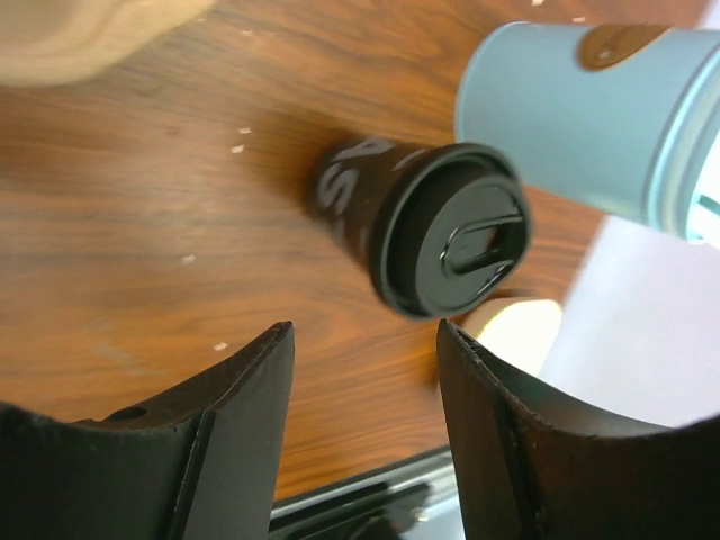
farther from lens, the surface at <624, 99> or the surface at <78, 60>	surface at <624, 99>
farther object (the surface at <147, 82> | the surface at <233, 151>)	surface at <233, 151>
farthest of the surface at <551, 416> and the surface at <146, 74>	surface at <146, 74>
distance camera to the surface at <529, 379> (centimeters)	9.4
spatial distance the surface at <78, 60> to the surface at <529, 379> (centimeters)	14.3
